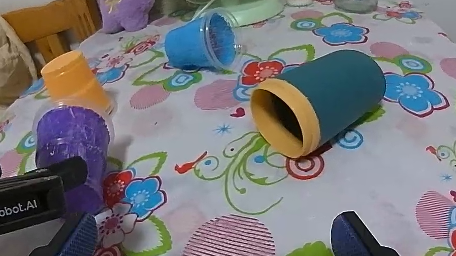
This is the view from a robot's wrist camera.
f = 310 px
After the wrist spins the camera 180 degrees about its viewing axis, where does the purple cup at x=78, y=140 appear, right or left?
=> right
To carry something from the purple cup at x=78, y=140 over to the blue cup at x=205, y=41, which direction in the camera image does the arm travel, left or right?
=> right
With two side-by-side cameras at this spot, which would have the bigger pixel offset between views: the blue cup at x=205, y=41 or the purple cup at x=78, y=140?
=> the purple cup
